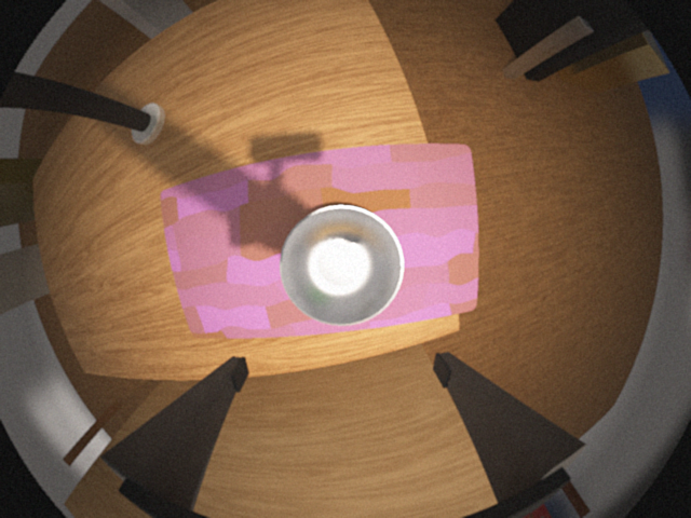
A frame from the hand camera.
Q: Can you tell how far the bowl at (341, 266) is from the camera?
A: Maybe 0.385 metres.
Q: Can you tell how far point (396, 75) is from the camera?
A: Maybe 0.321 metres.
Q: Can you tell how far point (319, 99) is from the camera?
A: Maybe 0.331 metres.
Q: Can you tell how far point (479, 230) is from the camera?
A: Maybe 1.036 metres.
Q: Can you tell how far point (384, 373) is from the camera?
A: Maybe 0.786 metres.
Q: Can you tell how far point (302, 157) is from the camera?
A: Maybe 0.351 metres.
